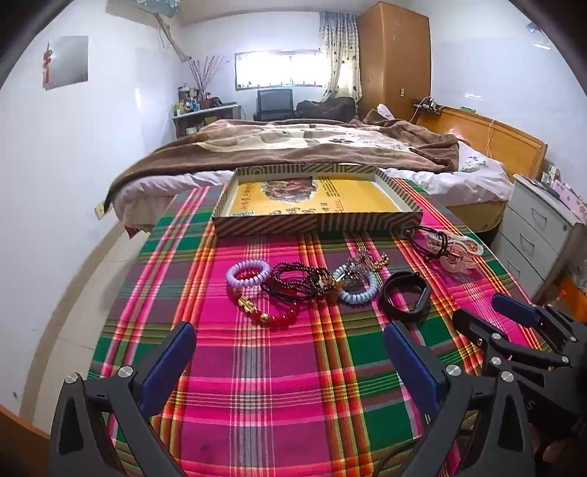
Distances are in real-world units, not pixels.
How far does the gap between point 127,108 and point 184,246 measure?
1861 millimetres

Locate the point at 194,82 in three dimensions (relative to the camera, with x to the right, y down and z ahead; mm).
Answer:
(-1189, -2156, 1988)

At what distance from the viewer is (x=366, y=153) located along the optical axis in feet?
3.03

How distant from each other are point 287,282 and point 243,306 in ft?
0.17

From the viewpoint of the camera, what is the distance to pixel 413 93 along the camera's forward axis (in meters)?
1.55

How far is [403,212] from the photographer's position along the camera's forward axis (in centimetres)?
30.6

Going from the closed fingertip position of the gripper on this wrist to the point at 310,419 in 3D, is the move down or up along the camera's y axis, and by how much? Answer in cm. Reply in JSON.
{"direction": "down", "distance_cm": 8.8}

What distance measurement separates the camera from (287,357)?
18.2cm

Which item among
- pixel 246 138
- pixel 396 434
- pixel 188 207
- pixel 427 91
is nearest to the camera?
pixel 396 434

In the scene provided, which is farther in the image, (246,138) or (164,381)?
(246,138)

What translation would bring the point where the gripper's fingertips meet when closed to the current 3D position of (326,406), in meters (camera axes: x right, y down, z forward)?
(0.028, 0.081, 0.015)

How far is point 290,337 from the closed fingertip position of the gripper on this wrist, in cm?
7.8

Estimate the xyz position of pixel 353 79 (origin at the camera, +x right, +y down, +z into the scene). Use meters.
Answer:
(0.760, -2.139, 2.017)

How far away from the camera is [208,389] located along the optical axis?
15.6cm

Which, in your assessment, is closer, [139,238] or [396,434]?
[396,434]

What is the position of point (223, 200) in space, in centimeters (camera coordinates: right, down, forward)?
(-11.4, -9.6, 36.8)

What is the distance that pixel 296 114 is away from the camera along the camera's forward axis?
227.4cm

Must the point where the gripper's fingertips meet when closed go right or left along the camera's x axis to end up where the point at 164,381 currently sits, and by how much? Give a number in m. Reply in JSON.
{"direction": "left", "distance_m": 0.049}

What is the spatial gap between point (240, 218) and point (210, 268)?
8.1 cm

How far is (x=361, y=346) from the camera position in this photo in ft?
0.61

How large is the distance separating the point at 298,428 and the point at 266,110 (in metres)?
2.88

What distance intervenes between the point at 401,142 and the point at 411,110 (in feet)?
2.84

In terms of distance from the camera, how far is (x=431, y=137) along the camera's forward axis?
1167 mm

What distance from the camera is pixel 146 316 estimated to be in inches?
8.30

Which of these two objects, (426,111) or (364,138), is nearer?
(364,138)

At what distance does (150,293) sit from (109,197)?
0.73 m

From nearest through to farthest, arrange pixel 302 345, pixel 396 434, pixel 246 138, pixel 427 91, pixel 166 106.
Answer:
pixel 396 434, pixel 302 345, pixel 246 138, pixel 427 91, pixel 166 106
